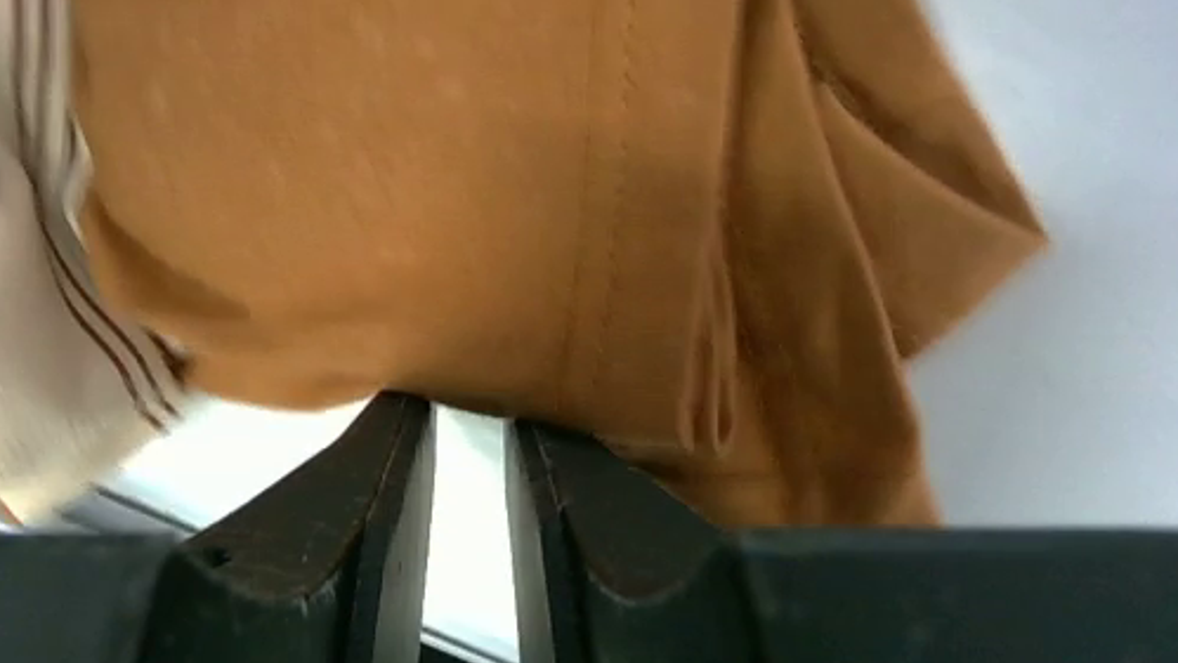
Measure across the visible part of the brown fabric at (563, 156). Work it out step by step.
True span ≈ 11.2 cm
Opposite edges: (157, 332), (913, 6)
Span in the image = √((913 − 157)² + (332 − 6)²) = 823 px
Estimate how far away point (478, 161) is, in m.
0.12
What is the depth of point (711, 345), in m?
0.12
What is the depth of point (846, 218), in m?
0.11
